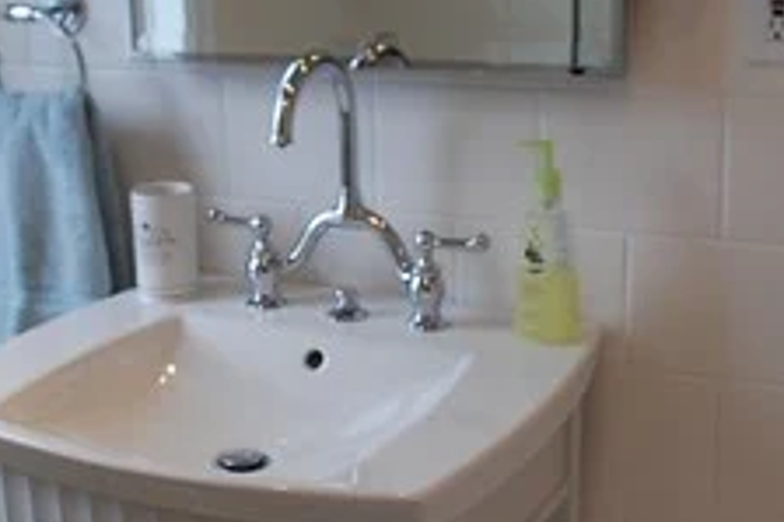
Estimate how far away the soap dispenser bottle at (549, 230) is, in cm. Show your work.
Opposite edges: (536, 141), (553, 344)
Actual size ≈ 21.0 cm
Size in the image = √((553 - 536)² + (344 - 141)²) = 204 px
Focal length ≈ 1530 px
Distance = focal length × actual size / size in the image = 1530 × 21.0 / 204 = 157.5 cm
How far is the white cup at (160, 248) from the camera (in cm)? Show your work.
Opposite edges: (161, 180), (168, 300)
Actual size ≈ 13.7 cm
Size in the image = √((168 - 161)² + (300 - 180)²) = 120 px
Distance = focal length × actual size / size in the image = 1530 × 13.7 / 120 = 174.7 cm
